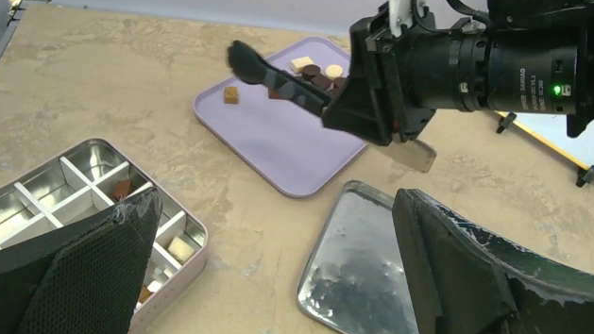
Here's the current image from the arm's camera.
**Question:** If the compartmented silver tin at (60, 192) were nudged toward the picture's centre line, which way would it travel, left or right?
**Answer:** right

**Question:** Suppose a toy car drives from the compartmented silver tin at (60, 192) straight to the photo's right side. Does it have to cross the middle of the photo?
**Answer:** yes

